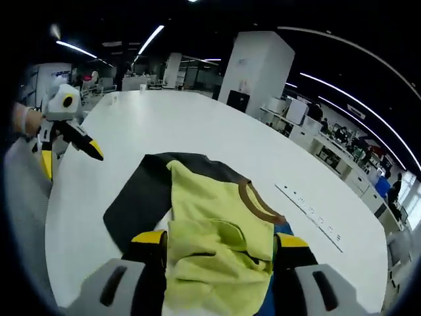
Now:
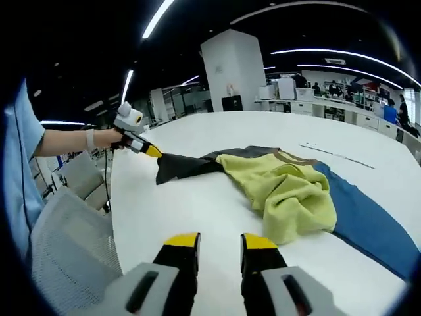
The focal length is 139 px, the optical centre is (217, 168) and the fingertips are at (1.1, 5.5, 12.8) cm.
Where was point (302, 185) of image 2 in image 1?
[227, 272]
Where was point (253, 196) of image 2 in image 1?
[172, 243]
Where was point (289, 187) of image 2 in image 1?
[211, 266]
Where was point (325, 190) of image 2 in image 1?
[267, 273]
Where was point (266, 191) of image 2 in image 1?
[184, 250]
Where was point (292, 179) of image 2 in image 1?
[218, 259]
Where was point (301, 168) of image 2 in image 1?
[251, 234]
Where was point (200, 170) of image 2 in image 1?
[147, 168]
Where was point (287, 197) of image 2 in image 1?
[198, 280]
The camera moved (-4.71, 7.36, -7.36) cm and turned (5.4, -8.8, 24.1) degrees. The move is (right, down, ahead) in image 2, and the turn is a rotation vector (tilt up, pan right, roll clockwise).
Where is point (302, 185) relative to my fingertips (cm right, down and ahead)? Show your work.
In image 1: (227, 272)
Lens distortion: too large to triangulate
Estimated depth ≈ 17.1 cm
Right of the camera ≈ 12.1 cm
Down from the camera ≈ 2.5 cm
Offset = (right, down, depth) - fingertips = (12.1, 2.5, 17.1) - (1.1, 5.5, 12.8) = (11.0, -3.0, 4.3) cm
Is that point where the fingertips would close? no
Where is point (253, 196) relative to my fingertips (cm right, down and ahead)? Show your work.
In image 1: (172, 243)
Lens distortion: too large to triangulate
Estimated depth ≈ 21.4 cm
Right of the camera ≈ 5.8 cm
Down from the camera ≈ 4.6 cm
Offset = (right, down, depth) - fingertips = (5.8, 4.6, 21.4) - (1.1, 5.5, 12.8) = (4.7, -0.9, 8.6) cm
Is that point where the fingertips would close? no
